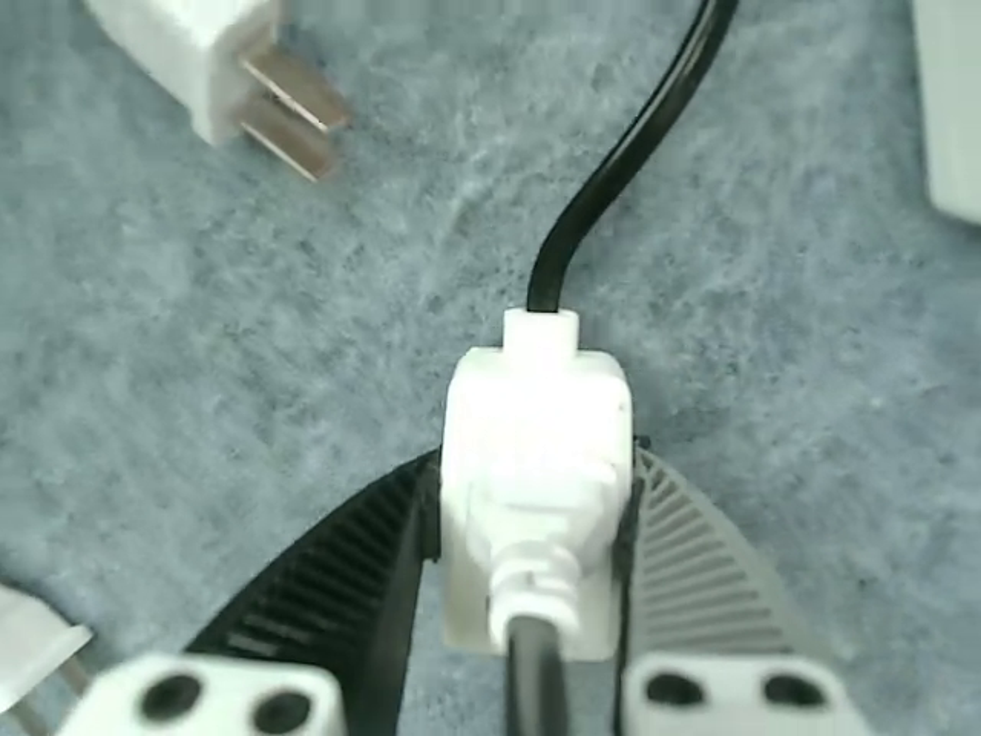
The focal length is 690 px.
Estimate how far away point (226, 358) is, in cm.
12.6
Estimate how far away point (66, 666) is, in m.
0.150
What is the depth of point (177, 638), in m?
0.154
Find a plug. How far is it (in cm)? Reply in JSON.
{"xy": [212, 52], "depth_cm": 8.6}
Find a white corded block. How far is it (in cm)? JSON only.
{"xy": [540, 410], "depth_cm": 10.7}
